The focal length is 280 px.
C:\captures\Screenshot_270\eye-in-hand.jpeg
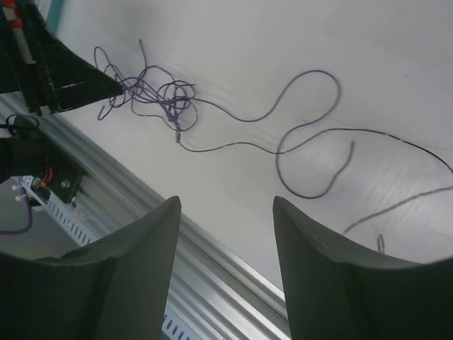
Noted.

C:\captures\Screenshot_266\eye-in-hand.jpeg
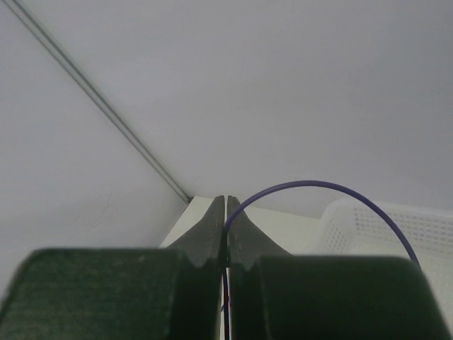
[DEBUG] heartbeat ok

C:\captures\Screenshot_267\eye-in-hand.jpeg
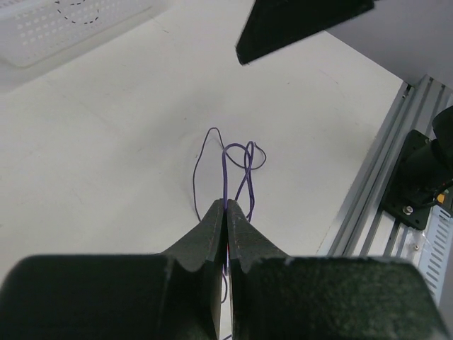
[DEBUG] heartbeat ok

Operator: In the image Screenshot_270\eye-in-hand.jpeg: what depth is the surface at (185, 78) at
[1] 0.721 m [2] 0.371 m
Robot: 2
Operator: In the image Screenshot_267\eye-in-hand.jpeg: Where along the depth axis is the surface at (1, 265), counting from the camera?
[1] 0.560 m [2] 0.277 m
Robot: 2
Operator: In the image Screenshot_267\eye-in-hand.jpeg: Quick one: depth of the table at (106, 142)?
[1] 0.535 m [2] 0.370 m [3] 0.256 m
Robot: 2
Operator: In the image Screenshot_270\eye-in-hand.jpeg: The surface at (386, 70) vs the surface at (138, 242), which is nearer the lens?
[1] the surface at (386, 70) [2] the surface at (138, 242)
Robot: 2
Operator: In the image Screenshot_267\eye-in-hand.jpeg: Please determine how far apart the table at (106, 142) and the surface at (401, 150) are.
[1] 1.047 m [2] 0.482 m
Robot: 2
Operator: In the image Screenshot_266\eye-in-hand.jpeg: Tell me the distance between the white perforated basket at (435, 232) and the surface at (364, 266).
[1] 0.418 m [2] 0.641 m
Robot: 2
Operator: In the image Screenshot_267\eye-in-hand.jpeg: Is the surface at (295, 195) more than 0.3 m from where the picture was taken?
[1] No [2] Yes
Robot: 2
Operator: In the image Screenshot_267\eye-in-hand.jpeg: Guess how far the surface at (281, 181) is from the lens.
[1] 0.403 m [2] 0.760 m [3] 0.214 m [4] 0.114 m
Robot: 1
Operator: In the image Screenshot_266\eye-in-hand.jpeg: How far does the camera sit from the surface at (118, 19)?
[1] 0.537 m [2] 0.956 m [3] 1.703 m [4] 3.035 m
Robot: 1
